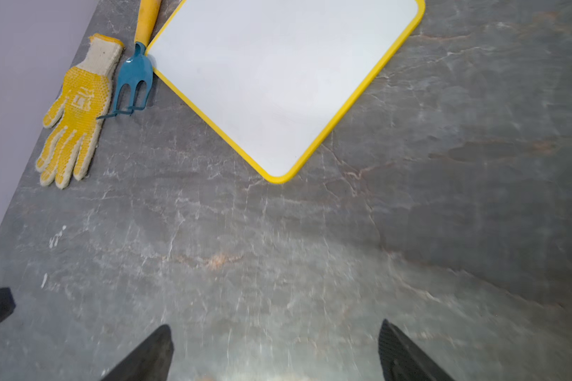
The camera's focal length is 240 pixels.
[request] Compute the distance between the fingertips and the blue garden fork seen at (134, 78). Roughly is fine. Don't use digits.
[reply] Thirty-eight centimetres
